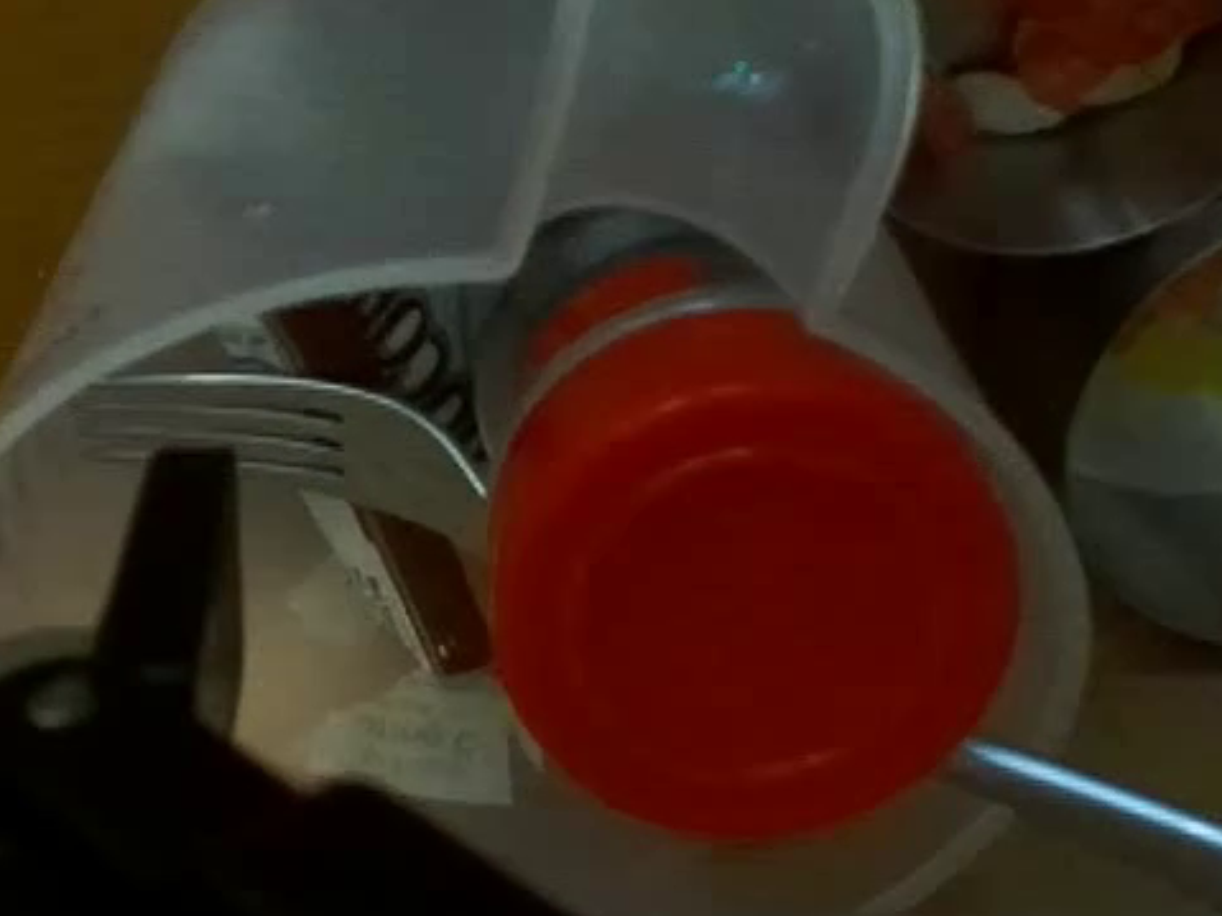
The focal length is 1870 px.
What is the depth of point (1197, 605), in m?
0.324
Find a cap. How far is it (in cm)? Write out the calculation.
Pixel: (756, 641)
Edges: (494, 586), (1014, 560)
Size in the image = sqrt((1014 - 494)^2 + (586 - 560)^2) = 521 px
Actual size ≈ 5.0 cm
Distance from the camera = focal length * actual size / size in the image = 1870 * 5.0 / 521 = 17.9 cm
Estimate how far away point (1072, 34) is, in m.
0.292
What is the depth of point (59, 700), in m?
0.114
